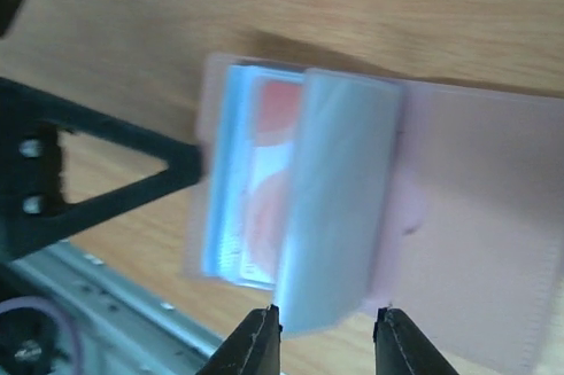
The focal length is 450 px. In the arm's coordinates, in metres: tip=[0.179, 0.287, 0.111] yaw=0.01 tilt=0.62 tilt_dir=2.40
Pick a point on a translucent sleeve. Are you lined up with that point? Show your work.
Translucent sleeve: at (339, 198)
Where the gripper would land if it went straight down: (444, 245)
Error right in the picture ≈ -0.030 m
Error up in the picture ≈ 0.020 m
Picture right, in the arm's axes = (cos(yaw), sin(yaw)) = (cos(0.01), sin(0.01)) = (1.000, 0.010)
Picture up, in the arm's axes = (-sin(yaw), cos(yaw)) = (-0.010, 1.000)
Move = error right * picture right + error up * picture up = -0.030 * (1.000, 0.010) + 0.020 * (-0.010, 1.000) = (-0.030, 0.020) m
Goal = tip + move = (0.179, 0.287) + (-0.030, 0.020) = (0.149, 0.307) m
Length of the move = sqrt((-0.030)^2 + 0.020^2) = 0.036 m
Lined up (within 0.02 m)? 0.036 >= 0.02, so no
